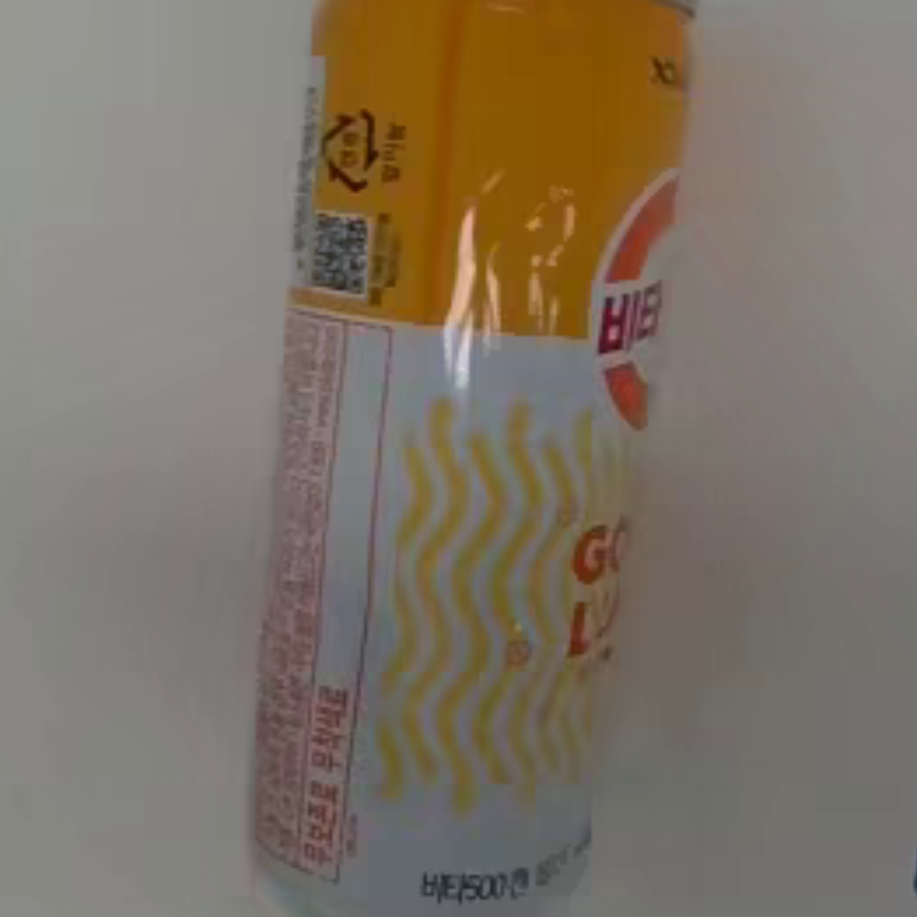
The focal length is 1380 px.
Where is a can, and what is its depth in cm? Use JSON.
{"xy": [481, 453], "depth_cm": 17.5}
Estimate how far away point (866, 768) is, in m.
0.20
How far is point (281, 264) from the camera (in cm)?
24.3
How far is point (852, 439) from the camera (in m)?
0.20
